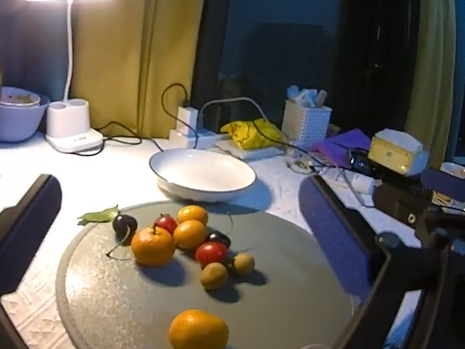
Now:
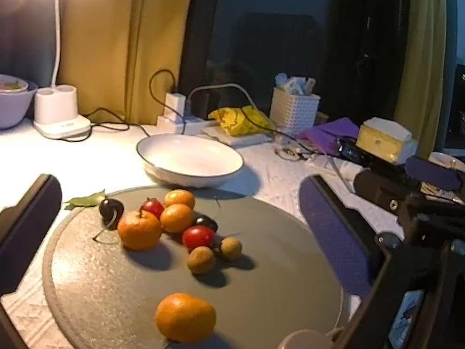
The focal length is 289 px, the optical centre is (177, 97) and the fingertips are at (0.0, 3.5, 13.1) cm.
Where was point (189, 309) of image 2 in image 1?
[203, 326]
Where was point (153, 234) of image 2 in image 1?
[166, 250]
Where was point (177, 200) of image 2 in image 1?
[190, 216]
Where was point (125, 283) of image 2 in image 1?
[138, 299]
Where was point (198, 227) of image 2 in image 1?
[211, 243]
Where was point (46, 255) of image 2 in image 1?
[60, 271]
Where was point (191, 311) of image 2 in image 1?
[204, 327]
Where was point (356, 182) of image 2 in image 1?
[376, 197]
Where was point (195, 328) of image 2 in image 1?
[207, 344]
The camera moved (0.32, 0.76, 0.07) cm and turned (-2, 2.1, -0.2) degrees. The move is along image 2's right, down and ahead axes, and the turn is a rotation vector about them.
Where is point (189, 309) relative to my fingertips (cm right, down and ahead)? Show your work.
Match in image 1: (203, 326)
Lens distortion: too large to triangulate
Depth ≈ 15.4 cm
Right of the camera ≈ 0.8 cm
Down from the camera ≈ 14.1 cm
Offset = (right, down, depth) - fingertips = (0.8, 14.1, 15.4) - (0.0, 3.5, 13.1) = (0.8, 10.6, 2.3) cm
Between the fingers? no
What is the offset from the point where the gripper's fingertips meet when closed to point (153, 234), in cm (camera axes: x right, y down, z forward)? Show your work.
Match in image 1: (166, 250)
Lens distortion: too large to triangulate
Depth ≈ 25.6 cm
Right of the camera ≈ -2.4 cm
Down from the camera ≈ 13.2 cm
Offset = (right, down, depth) - fingertips = (-2.4, 13.2, 25.6) - (0.0, 3.5, 13.1) = (-2.4, 9.7, 12.5) cm
Between the fingers? no
